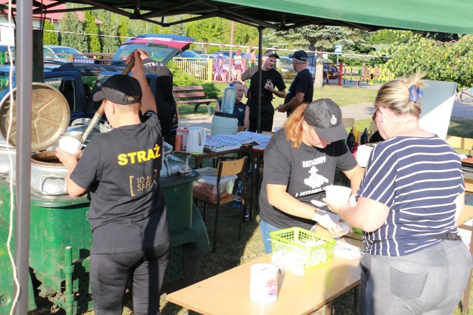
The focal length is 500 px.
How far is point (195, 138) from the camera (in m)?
5.578
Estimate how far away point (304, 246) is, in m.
2.803
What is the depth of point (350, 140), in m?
6.570
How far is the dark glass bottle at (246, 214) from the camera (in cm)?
599.4
